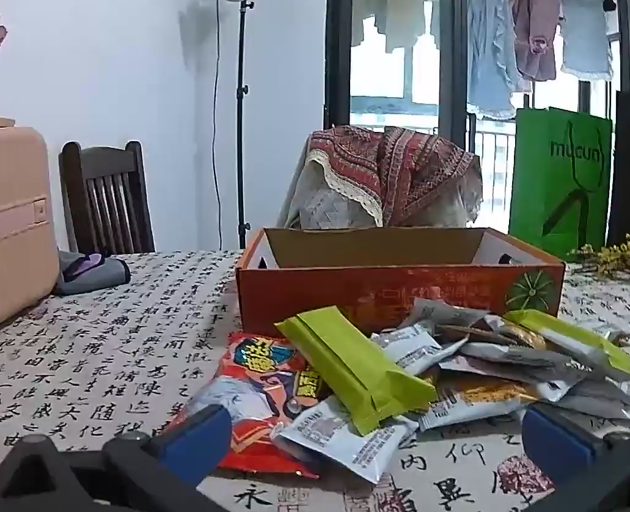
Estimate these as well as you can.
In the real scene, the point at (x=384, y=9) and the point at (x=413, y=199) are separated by 1.44 m, point to point.
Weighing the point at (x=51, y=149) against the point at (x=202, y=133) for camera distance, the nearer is the point at (x=51, y=149).
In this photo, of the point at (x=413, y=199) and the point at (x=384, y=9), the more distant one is the point at (x=384, y=9).
